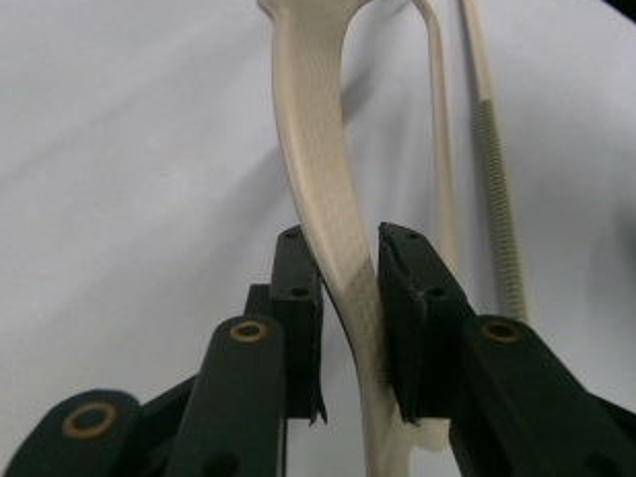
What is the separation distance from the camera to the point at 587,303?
18.0 centimetres

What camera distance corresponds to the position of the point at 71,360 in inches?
4.28

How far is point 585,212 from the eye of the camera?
0.21 metres

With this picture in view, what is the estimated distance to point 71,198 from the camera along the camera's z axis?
0.13 m

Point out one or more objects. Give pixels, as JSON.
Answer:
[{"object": "hanger", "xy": [311, 144]}]

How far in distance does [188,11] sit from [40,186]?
9.8 centimetres

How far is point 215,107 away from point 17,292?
0.290 feet

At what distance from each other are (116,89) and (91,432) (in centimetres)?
12.9

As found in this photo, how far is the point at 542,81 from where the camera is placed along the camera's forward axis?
0.811 feet

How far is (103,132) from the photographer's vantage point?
14.0cm

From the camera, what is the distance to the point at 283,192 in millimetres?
154

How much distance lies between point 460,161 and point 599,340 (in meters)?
0.09

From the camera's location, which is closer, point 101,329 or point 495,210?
point 101,329

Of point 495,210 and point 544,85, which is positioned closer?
point 495,210

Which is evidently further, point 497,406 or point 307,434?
point 307,434

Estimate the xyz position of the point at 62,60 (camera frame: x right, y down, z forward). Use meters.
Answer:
(-0.087, -0.061, 0.147)

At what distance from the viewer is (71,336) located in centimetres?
11.1

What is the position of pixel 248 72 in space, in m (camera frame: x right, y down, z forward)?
(-0.028, -0.065, 0.174)
